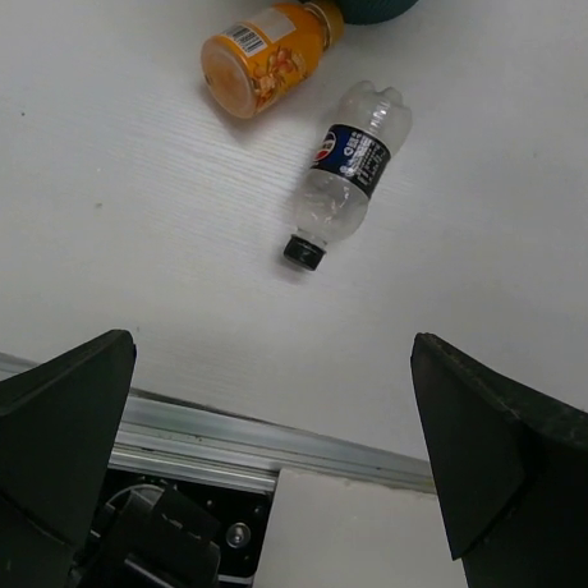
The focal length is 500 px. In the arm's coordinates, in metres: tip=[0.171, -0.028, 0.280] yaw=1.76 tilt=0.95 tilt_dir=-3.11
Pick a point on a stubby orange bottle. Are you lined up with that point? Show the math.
Stubby orange bottle: pixel (262, 54)
Spot straight below the gripper: (213, 322)
Offset right in the picture: about 0.029 m
Offset up in the picture: about 0.192 m
Picture right, in the arm's axes = (cos(yaw), sin(yaw)) = (cos(1.76), sin(1.76)) = (-0.188, 0.982)
Picture up, in the arm's axes = (-sin(yaw), cos(yaw)) = (-0.982, -0.188)
Move = offset right * picture right + offset up * picture up = 0.029 * (-0.188, 0.982) + 0.192 * (-0.982, -0.188) = (-0.194, -0.008) m
Target = tip + move = (0.171, -0.028) + (-0.194, -0.008) = (-0.023, -0.036) m
Distance to move = sqrt((-0.194)^2 + (-0.008)^2) = 0.194 m
Lined up (within 0.02 m)? 0.194 >= 0.02, so no
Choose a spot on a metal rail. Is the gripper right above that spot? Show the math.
Metal rail: pixel (208, 428)
Spot straight below the gripper: (213, 322)
Offset right in the picture: about -0.002 m
Offset up in the picture: about -0.087 m
Picture right, in the arm's axes = (cos(yaw), sin(yaw)) = (cos(1.76), sin(1.76)) = (-0.188, 0.982)
Picture up, in the arm's axes = (-sin(yaw), cos(yaw)) = (-0.982, -0.188)
Move = offset right * picture right + offset up * picture up = -0.002 * (-0.188, 0.982) + (-0.087) * (-0.982, -0.188) = (0.086, 0.014) m
Target = tip + move = (0.171, -0.028) + (0.086, 0.014) = (0.257, -0.014) m
Distance to move = sqrt(0.086^2 + 0.014^2) = 0.087 m
Lined up (within 0.02 m)? 0.087 >= 0.02, so no
